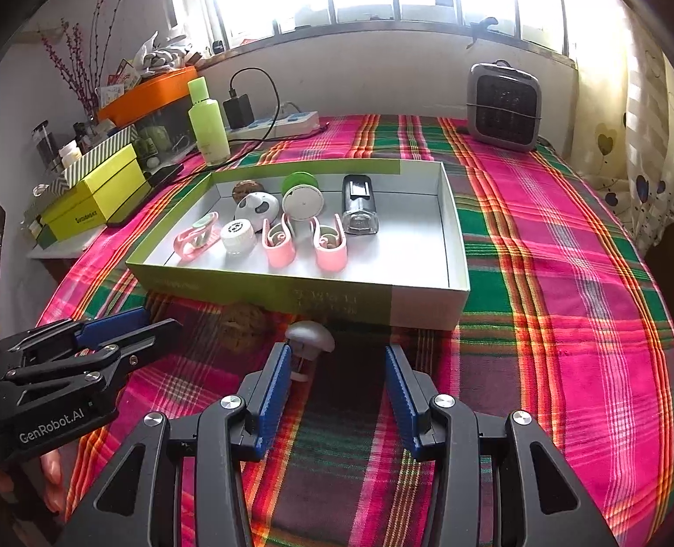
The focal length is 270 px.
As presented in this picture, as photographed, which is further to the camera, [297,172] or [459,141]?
[459,141]

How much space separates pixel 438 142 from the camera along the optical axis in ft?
1.109

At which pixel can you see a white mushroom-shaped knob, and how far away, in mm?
(310, 336), 125 mm

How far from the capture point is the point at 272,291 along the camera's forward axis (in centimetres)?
14.3

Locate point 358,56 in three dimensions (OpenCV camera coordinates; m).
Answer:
(0.049, -0.476, 0.446)

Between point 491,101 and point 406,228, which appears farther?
point 491,101

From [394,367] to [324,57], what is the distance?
0.637 m

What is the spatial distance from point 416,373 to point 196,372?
12.7cm

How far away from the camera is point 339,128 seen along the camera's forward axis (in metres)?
0.420

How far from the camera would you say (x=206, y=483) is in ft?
0.139

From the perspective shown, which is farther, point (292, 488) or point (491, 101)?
point (491, 101)

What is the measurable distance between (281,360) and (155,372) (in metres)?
0.109

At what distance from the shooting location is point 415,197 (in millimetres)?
230

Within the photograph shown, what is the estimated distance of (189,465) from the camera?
3.91 inches

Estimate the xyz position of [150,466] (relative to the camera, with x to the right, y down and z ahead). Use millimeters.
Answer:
(-47, 48, 42)

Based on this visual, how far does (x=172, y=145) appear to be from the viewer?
50.9 cm

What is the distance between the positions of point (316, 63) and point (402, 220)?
0.519 metres

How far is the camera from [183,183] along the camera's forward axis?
0.354 m
